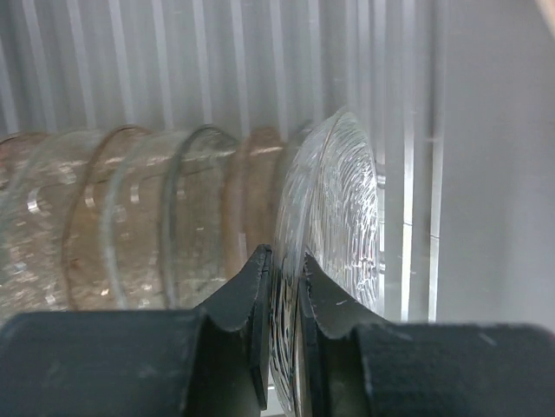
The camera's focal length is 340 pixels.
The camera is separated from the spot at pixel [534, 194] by 34.2 cm.
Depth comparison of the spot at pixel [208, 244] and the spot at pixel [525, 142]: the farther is the spot at pixel [525, 142].
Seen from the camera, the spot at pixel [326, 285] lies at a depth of 9.7 cm.
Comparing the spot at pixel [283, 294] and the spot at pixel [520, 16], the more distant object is the spot at pixel [520, 16].
